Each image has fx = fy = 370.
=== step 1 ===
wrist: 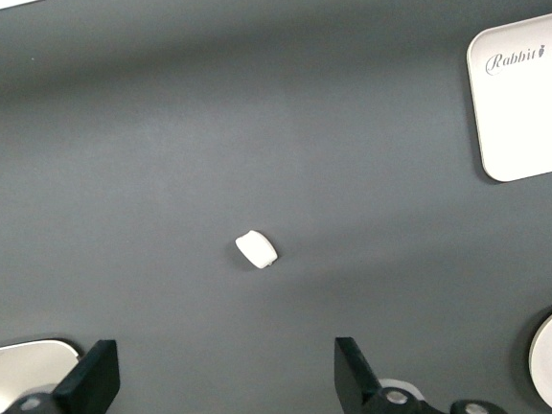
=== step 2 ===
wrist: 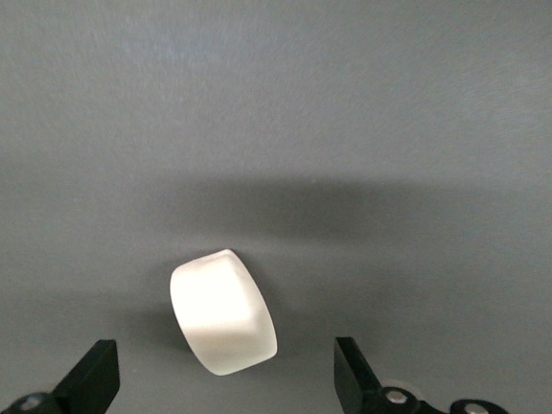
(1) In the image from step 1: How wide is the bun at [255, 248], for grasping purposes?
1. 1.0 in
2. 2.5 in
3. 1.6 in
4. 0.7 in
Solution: 3
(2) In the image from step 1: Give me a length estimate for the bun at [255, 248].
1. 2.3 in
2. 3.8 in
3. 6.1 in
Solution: 1
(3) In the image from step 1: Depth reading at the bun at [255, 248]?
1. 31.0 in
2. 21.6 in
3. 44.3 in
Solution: 2
